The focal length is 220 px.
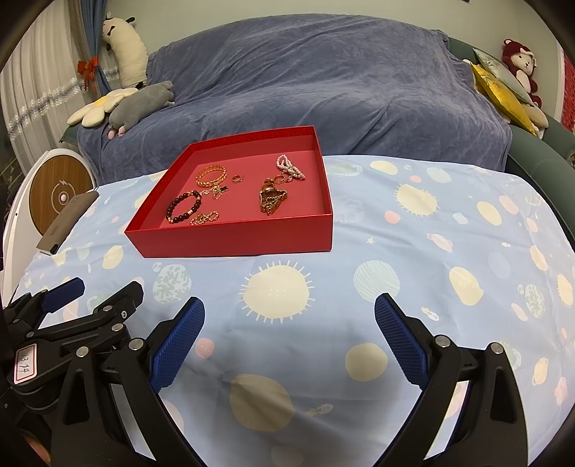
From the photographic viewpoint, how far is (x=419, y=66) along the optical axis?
0.783 m

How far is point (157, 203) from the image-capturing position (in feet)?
0.936

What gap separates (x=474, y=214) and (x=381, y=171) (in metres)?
0.165

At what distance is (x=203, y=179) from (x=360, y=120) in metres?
0.596

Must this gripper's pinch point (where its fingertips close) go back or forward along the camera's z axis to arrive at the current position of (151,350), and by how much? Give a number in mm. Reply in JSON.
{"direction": "back", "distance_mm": 68}

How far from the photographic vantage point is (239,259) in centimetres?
23.3

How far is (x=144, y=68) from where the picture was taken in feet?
3.460

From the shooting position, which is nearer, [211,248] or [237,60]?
[211,248]

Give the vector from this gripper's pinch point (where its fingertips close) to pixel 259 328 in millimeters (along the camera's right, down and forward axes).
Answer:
(-25, 46, 48)

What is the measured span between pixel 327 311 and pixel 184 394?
0.483 ft

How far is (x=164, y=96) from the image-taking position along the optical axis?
0.966m

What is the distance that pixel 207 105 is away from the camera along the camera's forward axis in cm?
84.3

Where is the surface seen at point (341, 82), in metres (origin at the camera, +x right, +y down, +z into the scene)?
(0.252, -0.708, 0.839)

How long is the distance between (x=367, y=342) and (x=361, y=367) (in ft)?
0.074

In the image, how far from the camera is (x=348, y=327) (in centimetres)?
17.0

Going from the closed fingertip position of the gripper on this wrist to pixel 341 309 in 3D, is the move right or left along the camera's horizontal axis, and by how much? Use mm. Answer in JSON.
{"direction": "right", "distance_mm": 46}

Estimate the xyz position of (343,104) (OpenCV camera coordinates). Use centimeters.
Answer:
(19.8, -45.9, 67.5)

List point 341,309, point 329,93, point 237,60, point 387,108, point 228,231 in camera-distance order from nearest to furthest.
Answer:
point 341,309
point 228,231
point 387,108
point 329,93
point 237,60

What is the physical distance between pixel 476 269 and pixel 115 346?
0.318m

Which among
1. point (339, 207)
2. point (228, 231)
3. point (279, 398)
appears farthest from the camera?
point (339, 207)

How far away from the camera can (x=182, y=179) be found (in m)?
0.352

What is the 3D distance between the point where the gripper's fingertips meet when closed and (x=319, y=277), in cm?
8.4

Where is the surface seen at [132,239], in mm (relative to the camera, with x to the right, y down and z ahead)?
(-189, 7, 221)

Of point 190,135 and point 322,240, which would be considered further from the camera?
point 190,135

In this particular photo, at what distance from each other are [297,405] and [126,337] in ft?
0.412

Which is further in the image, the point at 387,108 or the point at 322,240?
the point at 387,108

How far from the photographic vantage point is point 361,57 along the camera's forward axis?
32.79 inches
